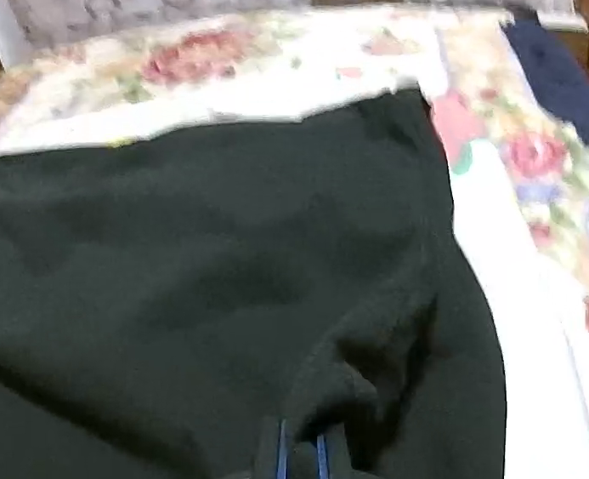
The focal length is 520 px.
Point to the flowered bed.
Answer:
[551,265]

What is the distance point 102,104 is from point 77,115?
58 mm

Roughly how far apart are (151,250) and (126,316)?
0.04 m

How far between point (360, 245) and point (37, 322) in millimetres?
142

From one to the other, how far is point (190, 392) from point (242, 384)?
19 millimetres

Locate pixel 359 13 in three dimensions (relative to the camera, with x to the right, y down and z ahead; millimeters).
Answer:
(167, -597, 1293)

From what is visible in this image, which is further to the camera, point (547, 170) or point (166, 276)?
point (547, 170)

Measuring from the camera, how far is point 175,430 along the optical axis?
0.17 meters

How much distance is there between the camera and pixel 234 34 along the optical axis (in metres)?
1.27

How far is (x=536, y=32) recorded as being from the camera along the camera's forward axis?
1133 mm

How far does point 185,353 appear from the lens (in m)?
0.19

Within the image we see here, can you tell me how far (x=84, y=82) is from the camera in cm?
118.7

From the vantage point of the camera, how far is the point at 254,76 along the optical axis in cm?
104.5

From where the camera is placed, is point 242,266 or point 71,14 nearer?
point 242,266

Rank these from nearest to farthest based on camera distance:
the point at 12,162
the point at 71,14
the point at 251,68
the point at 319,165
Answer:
the point at 319,165, the point at 12,162, the point at 251,68, the point at 71,14

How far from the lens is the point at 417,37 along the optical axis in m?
1.12

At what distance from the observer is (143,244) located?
237 millimetres

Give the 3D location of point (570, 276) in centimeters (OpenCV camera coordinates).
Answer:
(31.6, 3.5, 54.8)
